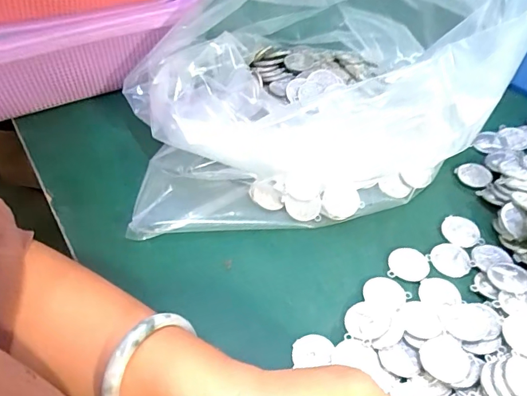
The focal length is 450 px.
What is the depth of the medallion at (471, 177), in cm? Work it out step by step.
Edges: (455, 174), (492, 174)
Actual size ≈ 3.2 cm
Apparent size = 492 − 455 = 37 px
Distance = focal length × actual size / apparent size = 450 × 3.2 / 37 = 38.9 cm
